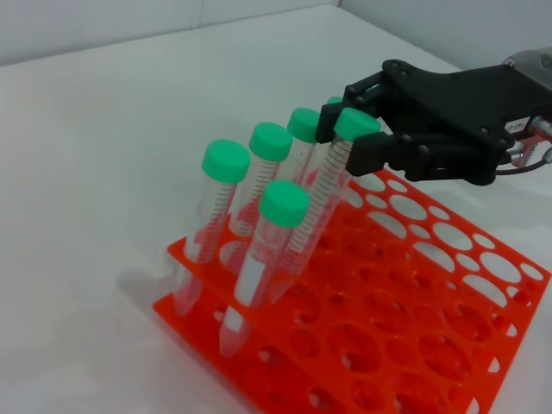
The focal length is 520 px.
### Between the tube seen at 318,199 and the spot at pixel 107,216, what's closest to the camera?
the tube seen at 318,199

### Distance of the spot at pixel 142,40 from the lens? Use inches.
about 22.5 in

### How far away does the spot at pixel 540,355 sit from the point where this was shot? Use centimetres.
about 37.2 cm

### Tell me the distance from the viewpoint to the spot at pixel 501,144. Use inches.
about 9.5 in

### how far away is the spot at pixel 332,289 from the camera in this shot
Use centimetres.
about 29.8 cm

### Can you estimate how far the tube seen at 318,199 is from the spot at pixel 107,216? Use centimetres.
about 14.7 cm

